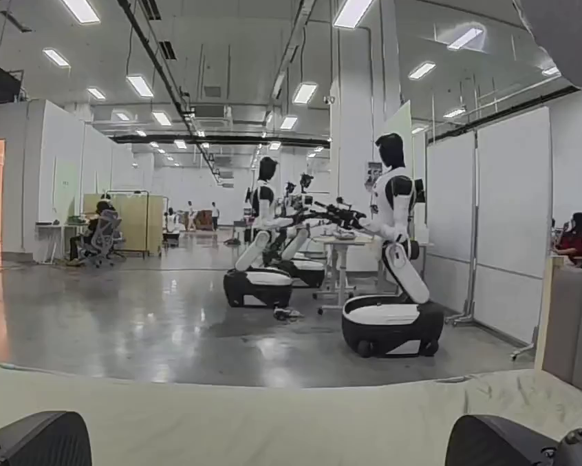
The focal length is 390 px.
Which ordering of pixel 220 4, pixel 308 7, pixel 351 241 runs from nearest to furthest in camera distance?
pixel 351 241, pixel 308 7, pixel 220 4

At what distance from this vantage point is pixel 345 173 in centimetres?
610.7

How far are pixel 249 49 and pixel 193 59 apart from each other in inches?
52.90

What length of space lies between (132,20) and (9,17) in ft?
14.227

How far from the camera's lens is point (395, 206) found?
2498 millimetres

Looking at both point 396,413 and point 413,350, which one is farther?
point 413,350

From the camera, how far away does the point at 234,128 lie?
8660mm

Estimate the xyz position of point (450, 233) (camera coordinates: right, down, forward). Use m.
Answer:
(1.613, 0.004, 3.741)

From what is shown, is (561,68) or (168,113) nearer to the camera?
(561,68)

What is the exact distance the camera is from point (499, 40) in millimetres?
6853

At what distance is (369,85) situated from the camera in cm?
606.9

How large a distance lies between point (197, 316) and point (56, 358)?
1561mm

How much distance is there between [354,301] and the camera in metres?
2.813

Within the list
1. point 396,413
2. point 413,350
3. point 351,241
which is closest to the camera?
point 396,413

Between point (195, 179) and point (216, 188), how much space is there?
487 millimetres

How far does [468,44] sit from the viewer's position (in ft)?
23.124

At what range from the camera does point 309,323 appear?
338.8cm

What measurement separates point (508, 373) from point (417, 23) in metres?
7.361

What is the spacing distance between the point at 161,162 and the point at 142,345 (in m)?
6.096

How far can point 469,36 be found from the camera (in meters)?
6.848

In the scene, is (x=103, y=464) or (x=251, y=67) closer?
(x=103, y=464)

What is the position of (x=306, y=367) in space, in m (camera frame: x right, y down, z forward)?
(0.103, 0.851, 2.371)

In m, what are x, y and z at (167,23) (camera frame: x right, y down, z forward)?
(-2.532, -4.426, 7.169)
